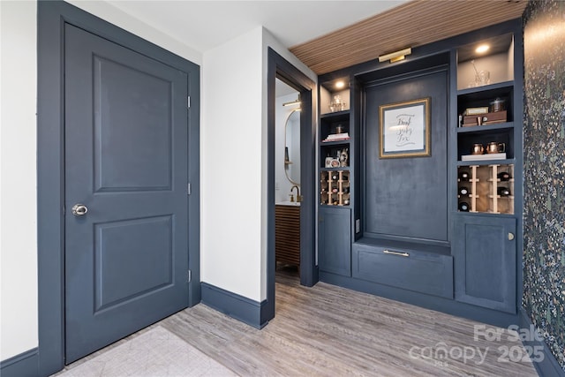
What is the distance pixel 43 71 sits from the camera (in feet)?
4.75

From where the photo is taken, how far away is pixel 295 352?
65.4 inches

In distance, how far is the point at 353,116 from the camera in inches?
106

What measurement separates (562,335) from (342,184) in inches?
78.0

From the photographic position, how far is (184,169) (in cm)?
224

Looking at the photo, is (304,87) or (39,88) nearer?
(39,88)

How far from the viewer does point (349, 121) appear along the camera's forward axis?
2949mm

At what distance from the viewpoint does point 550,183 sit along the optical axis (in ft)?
4.59

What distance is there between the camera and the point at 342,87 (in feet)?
9.73

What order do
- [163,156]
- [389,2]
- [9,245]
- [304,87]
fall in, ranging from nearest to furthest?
[9,245] → [389,2] → [163,156] → [304,87]

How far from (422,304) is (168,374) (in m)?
2.15

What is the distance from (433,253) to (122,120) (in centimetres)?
282

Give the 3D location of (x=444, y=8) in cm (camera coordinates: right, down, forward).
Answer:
(116, -129, 176)

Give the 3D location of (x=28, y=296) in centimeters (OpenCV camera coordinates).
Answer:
(-146, 62, 141)

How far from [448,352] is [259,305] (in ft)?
4.45

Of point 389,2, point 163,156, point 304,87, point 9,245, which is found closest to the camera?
point 9,245

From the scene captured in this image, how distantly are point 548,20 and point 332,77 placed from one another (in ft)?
5.57

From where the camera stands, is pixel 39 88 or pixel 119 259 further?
pixel 119 259

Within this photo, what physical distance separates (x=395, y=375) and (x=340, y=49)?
258 cm

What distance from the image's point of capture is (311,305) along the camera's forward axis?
2.34 m

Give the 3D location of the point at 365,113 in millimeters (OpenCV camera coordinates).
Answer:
(971, -883, 2883)

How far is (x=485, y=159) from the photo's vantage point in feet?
6.70

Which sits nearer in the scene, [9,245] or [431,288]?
[9,245]
